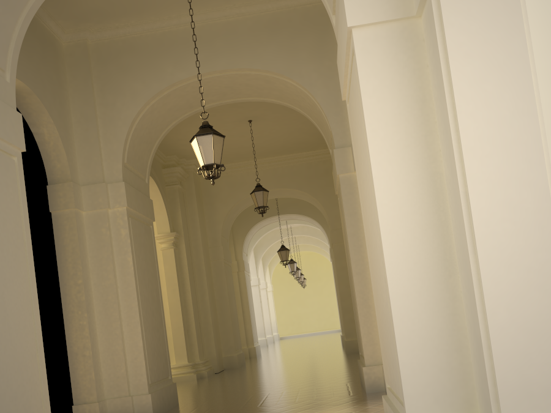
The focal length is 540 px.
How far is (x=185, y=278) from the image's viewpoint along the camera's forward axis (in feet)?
51.5

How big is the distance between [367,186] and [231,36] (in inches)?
225

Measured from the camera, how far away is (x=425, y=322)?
13.3ft

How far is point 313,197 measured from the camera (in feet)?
58.4

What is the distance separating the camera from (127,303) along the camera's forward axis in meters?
8.87

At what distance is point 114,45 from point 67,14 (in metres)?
0.84

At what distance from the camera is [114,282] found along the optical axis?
8.86 m

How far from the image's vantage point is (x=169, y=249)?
15.5 metres

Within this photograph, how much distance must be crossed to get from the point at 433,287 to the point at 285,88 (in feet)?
21.2

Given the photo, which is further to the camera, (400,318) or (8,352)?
(8,352)

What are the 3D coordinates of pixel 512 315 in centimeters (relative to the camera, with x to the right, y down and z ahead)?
(165, 75, 362)

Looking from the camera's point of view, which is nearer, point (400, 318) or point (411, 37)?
point (400, 318)

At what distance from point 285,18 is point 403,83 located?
18.4 feet

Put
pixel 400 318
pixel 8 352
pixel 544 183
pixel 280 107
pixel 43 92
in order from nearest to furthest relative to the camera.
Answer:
pixel 544 183
pixel 400 318
pixel 8 352
pixel 43 92
pixel 280 107

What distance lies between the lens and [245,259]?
74.2 feet

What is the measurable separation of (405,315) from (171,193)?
12.9 metres

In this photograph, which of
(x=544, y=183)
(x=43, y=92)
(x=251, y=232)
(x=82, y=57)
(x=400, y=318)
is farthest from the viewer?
(x=251, y=232)

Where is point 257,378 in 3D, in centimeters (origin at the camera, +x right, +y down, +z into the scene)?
(-45, 420, 1273)

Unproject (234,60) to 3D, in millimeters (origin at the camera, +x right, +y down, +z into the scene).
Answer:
(-674, -2388, 9518)

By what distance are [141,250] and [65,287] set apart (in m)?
1.46

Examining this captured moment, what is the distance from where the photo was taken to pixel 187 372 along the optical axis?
47.8 ft

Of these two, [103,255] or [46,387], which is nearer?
[46,387]

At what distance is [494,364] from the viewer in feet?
11.7
